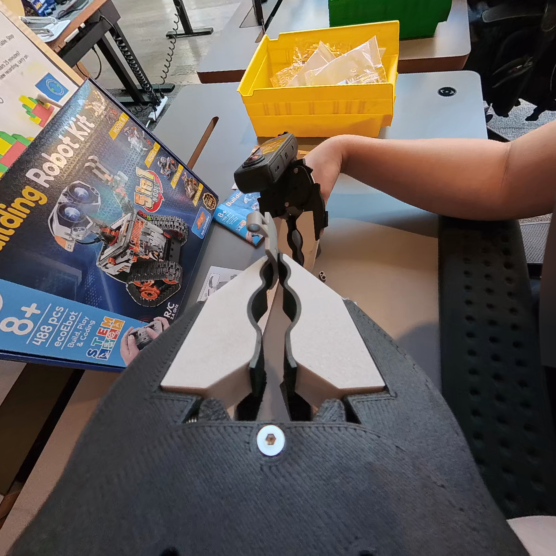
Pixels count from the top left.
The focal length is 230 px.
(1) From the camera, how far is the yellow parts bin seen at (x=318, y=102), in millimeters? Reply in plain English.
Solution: From the lens, the yellow parts bin seen at (x=318, y=102) is about 435 mm away.
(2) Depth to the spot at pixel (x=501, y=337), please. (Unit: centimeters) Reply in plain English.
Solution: The distance between the lens and the spot at pixel (x=501, y=337) is 27.7 cm.
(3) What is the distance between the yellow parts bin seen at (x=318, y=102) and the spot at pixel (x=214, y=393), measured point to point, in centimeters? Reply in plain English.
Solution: The straight-line distance between the yellow parts bin seen at (x=318, y=102) and the spot at pixel (x=214, y=393) is 52.5 cm.
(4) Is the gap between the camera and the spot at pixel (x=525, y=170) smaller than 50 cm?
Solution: Yes
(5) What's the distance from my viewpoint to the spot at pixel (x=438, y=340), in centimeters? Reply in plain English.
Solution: The camera sees the spot at pixel (x=438, y=340) at a depth of 30.5 cm.
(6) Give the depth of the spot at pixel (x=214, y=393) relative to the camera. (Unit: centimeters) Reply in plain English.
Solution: The spot at pixel (x=214, y=393) is at a depth of 6.4 cm.
